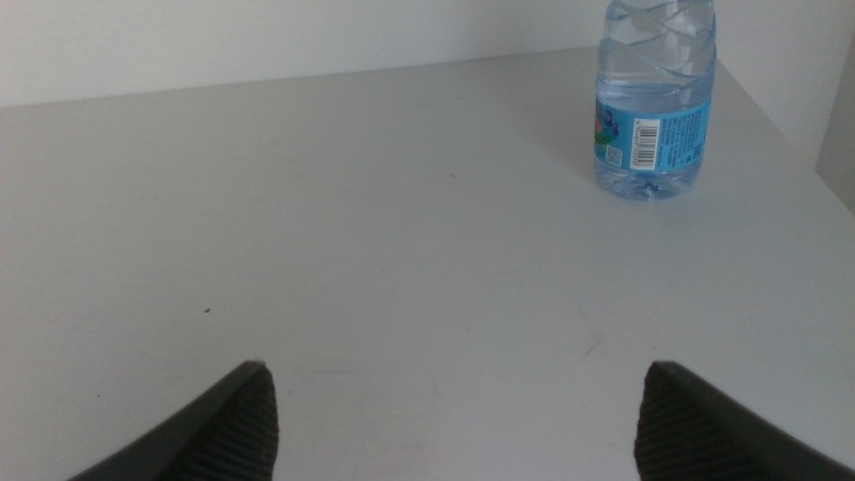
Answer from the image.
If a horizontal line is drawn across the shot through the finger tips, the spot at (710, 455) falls below it.
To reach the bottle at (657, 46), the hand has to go right.
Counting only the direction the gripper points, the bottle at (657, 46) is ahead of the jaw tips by 9.6 inches.
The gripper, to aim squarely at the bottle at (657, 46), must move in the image up.
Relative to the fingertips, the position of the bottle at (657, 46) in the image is higher.
